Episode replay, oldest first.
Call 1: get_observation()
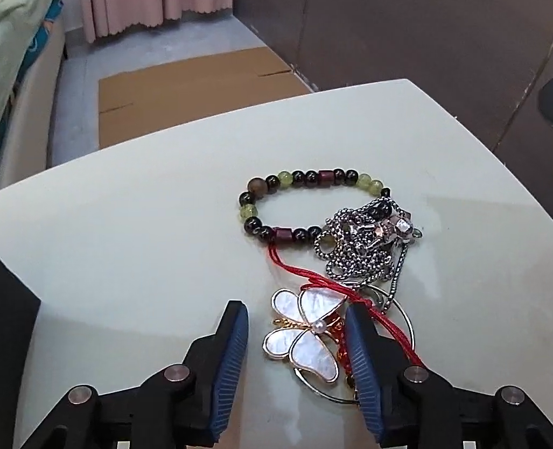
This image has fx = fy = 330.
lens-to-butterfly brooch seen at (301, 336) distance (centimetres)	12.1
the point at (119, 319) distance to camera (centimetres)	12.2
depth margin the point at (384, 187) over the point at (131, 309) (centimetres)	5.1
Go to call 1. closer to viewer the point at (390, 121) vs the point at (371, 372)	point at (371, 372)
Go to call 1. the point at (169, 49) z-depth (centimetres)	115.7
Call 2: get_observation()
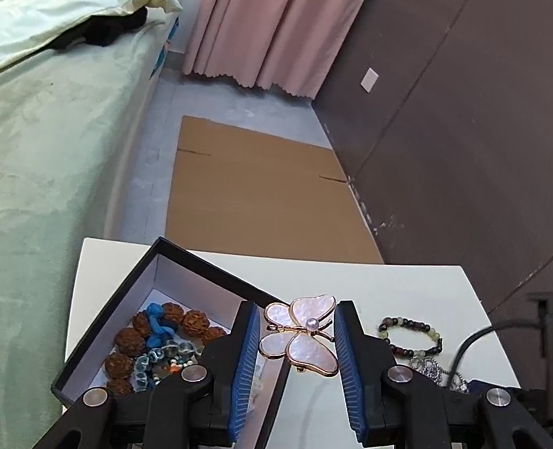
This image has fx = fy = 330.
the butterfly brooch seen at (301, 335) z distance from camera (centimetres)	11.9
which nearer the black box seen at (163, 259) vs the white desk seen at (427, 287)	black box
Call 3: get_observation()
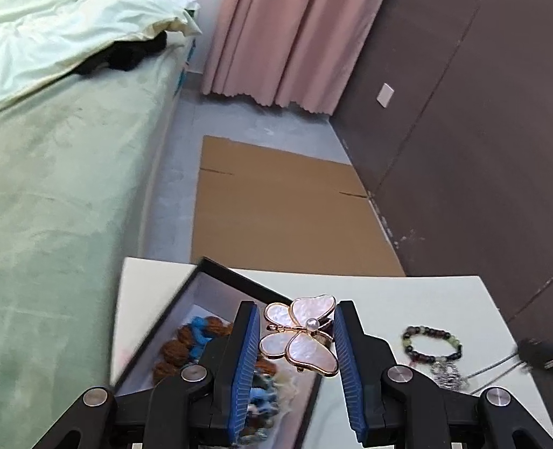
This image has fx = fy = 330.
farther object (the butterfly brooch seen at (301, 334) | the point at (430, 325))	point at (430, 325)
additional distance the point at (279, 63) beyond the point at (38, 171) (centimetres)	110.8
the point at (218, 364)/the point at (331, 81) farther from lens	point at (331, 81)
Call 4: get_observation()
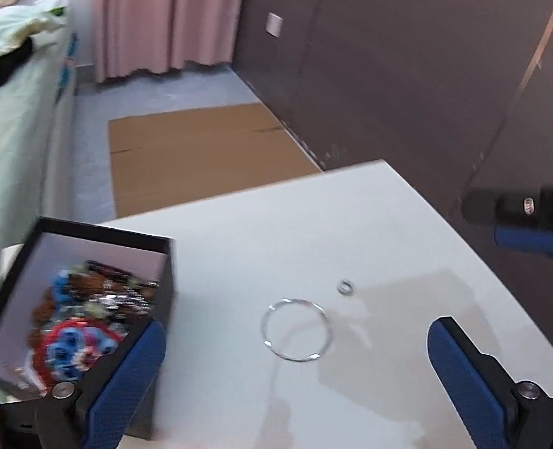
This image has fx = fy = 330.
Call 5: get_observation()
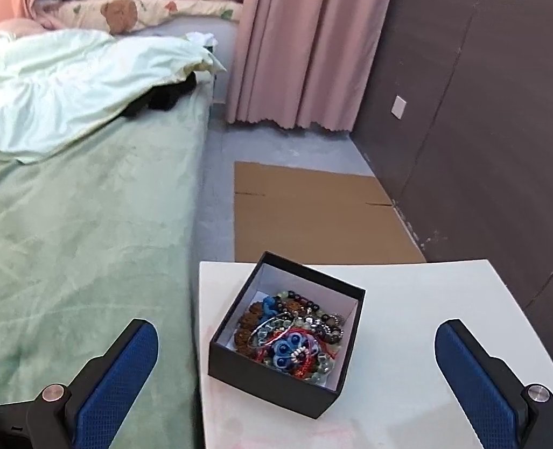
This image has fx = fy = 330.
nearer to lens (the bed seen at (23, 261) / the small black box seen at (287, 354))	small black box
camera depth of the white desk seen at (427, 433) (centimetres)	24.3
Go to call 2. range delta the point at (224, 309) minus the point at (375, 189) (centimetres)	-92.9
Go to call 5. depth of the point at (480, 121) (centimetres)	87.0
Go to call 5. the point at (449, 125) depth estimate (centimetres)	102.2
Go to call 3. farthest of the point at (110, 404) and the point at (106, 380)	point at (106, 380)
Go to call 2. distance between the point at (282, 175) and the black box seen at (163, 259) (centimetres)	100.6
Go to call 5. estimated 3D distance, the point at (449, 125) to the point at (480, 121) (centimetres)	15.6
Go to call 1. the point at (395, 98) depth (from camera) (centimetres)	23.0
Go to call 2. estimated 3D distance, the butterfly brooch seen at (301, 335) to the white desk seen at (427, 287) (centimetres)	28.3
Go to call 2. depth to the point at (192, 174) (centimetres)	101.8
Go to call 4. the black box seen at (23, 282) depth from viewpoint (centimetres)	16.8
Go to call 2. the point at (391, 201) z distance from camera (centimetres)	105.9
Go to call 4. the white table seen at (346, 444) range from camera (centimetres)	17.7
